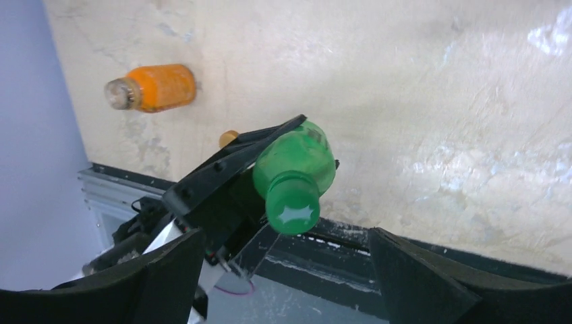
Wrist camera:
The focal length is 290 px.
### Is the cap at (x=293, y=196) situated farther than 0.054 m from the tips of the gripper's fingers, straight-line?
No

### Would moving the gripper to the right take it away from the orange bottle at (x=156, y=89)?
Yes

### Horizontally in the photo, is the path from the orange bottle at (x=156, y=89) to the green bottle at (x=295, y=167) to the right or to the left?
Right

